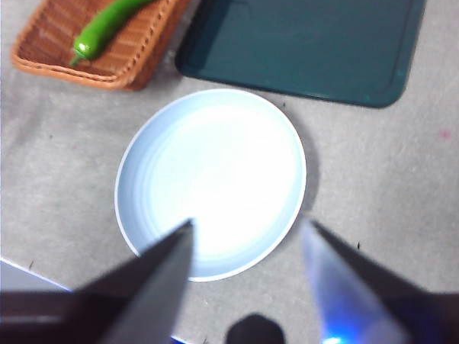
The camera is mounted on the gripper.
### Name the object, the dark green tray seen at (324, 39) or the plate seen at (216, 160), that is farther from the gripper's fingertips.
dark green tray

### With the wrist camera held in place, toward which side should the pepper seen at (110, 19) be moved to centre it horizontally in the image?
right

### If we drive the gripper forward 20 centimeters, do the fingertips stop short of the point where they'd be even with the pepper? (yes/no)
yes

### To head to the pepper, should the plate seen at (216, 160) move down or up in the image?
up

